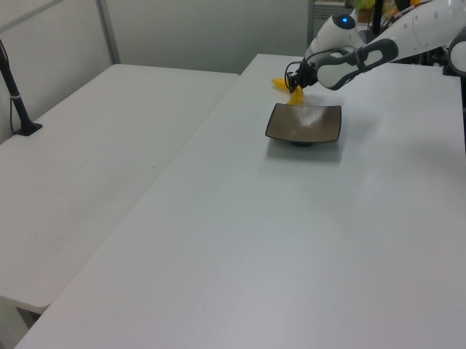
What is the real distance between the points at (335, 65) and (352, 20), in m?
0.157
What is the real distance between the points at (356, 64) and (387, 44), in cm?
10.0
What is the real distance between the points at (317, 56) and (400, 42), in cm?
30.9
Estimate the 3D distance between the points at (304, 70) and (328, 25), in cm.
19.3
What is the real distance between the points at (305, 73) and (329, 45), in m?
0.158
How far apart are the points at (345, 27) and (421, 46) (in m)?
0.245
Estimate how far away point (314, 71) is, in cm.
142.9
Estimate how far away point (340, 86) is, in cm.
127.2
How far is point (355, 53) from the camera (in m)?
1.178
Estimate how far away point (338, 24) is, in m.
1.265
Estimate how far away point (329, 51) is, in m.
1.330
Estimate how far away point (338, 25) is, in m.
1.258
